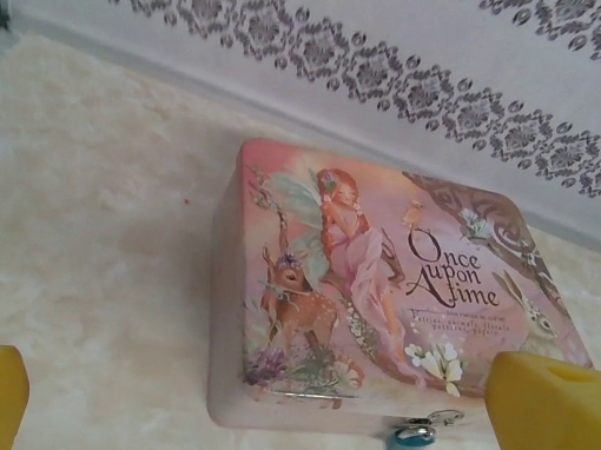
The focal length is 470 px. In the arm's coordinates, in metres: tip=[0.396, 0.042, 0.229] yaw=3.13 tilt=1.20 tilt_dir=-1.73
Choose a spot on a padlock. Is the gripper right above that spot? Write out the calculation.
Padlock: pixel (410, 436)
Where the gripper would land: below the picture
Offset right in the picture ≈ 0.161 m
Offset up in the picture ≈ 0.044 m
Picture right, in the arm's axes = (cos(yaw), sin(yaw)) = (cos(3.13), sin(3.13)) = (-1.000, 0.012)
Picture up, in the arm's axes = (-sin(yaw), cos(yaw)) = (-0.012, -1.000)
Move = offset right · picture right + offset up · picture up = 0.161 · (-1.000, 0.012) + 0.044 · (-0.012, -1.000) = (-0.162, -0.042) m
New position = tip + move = (0.396, 0.042) + (-0.162, -0.042) = (0.234, 0.000) m
Length of the move = √((-0.162)² + (-0.042)²) = 0.167 m
Lined up (within 0.02 m)? 0.167 ≥ 0.02, so no
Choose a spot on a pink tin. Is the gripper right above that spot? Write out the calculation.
Pink tin: pixel (378, 284)
Where the gripper would land: below the picture
Offset right in the picture ≈ 0.127 m
Offset up in the picture ≈ 0.119 m
Picture right, in the arm's axes = (cos(yaw), sin(yaw)) = (cos(3.13), sin(3.13)) = (-1.000, 0.012)
Picture up, in the arm's axes = (-sin(yaw), cos(yaw)) = (-0.012, -1.000)
Move = offset right · picture right + offset up · picture up = 0.127 · (-1.000, 0.012) + 0.119 · (-0.012, -1.000) = (-0.128, -0.117) m
New position = tip + move = (0.396, 0.042) + (-0.128, -0.117) = (0.268, -0.075) m
Length of the move = √((-0.128)² + (-0.117)²) = 0.173 m
Lined up (within 0.02 m)? 0.173 ≥ 0.02, so no
